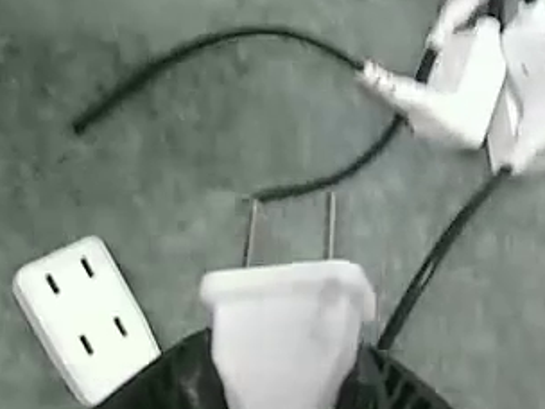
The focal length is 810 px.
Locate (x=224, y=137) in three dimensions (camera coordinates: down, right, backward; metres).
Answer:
(-0.026, -0.019, -0.320)

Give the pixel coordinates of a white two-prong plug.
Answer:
(285, 318)

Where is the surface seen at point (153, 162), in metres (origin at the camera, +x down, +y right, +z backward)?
(-0.016, -0.044, -0.307)

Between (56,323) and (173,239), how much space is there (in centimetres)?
5.8

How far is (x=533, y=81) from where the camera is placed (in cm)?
33.8

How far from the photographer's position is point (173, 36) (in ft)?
1.06

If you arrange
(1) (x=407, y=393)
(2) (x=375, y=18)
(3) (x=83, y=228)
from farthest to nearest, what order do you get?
(2) (x=375, y=18) > (3) (x=83, y=228) > (1) (x=407, y=393)

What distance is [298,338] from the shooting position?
0.12 metres

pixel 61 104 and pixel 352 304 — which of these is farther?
pixel 61 104

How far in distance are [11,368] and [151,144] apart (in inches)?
3.70

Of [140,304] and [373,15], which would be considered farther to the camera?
[373,15]

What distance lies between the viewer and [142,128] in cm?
30.8

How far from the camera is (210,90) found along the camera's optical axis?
32.3 centimetres

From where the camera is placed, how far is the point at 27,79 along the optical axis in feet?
0.97

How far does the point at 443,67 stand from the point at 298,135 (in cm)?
7.3

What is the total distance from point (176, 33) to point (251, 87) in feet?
0.12

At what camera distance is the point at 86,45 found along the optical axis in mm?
308

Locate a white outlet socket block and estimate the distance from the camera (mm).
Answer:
(86,318), 263 mm

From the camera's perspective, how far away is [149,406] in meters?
0.11
